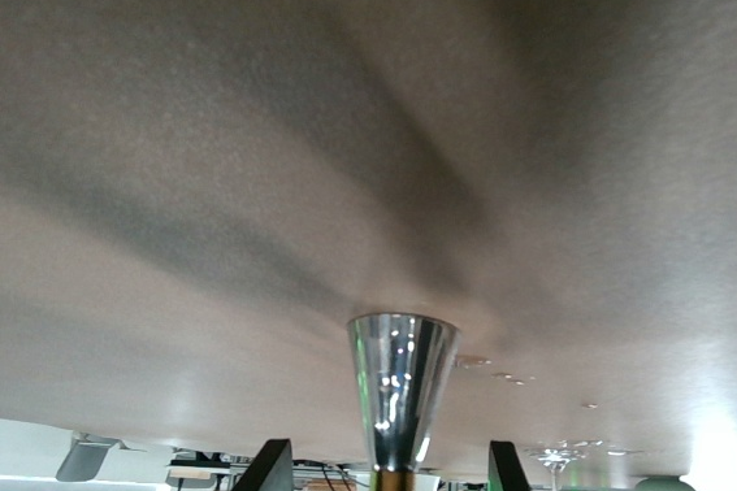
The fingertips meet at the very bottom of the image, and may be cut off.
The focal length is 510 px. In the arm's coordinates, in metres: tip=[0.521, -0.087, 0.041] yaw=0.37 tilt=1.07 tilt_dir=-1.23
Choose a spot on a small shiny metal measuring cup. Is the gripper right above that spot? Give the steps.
Small shiny metal measuring cup: pixel (400, 372)
Going straight down, the gripper lands at: (388, 482)
Error right in the image ≈ 0.003 m
Error up in the image ≈ 0.015 m
Image right, in the arm's axes = (cos(yaw), sin(yaw)) = (cos(0.37), sin(0.37)) = (0.932, 0.362)
Image up, in the arm's axes = (-sin(yaw), cos(yaw)) = (-0.362, 0.932)
Move = error right × image right + error up × image up = 0.003 × (0.932, 0.362) + 0.015 × (-0.362, 0.932) = (-0.003, 0.015) m
Target = tip + move = (0.521, -0.087) + (-0.003, 0.015) = (0.518, -0.072) m
Distance to move = √((-0.003)² + 0.015²) = 0.015 m
Lined up (within 0.02 m)? 0.015 < 0.02, so yes
